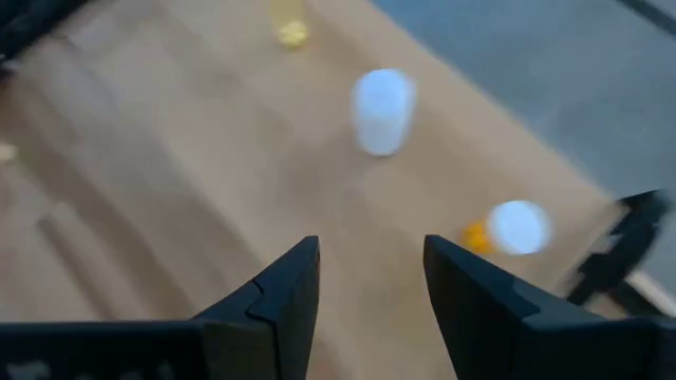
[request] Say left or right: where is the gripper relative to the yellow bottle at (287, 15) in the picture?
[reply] right
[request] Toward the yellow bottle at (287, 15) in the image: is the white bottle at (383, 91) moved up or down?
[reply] up
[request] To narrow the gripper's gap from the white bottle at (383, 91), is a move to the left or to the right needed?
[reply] right
